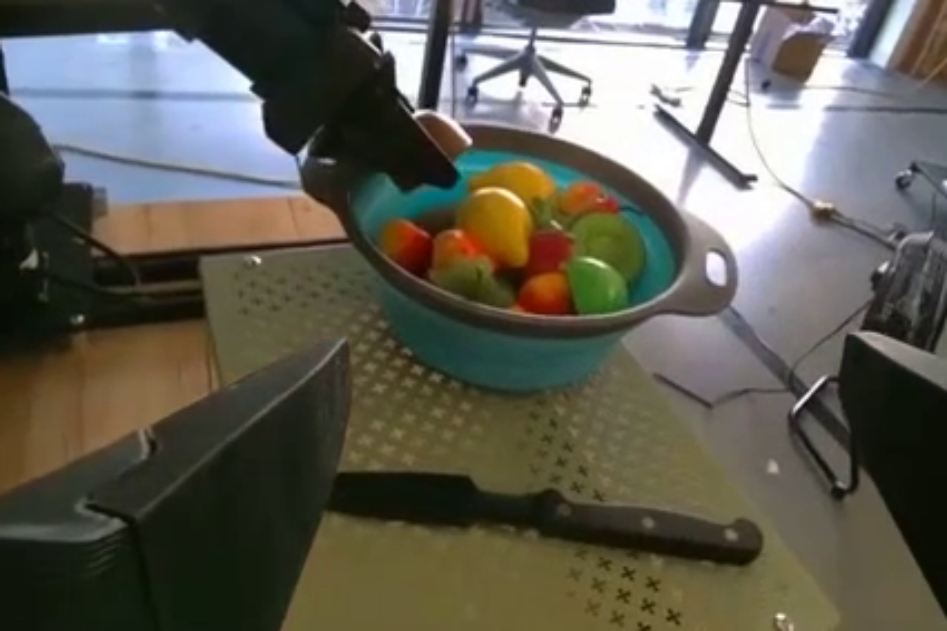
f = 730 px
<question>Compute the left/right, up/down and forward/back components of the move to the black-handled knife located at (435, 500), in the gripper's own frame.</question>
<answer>5.9 cm to the left, 16.7 cm down, 16.3 cm forward</answer>
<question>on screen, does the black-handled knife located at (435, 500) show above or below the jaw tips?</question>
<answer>Below</answer>
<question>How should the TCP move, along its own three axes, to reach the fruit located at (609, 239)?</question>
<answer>2.8 cm to the right, 9.8 cm down, 30.7 cm forward</answer>
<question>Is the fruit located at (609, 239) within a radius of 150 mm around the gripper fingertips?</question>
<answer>No</answer>
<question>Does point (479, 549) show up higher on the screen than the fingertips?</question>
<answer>No</answer>
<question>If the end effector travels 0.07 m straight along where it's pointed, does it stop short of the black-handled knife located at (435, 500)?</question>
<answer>Yes</answer>
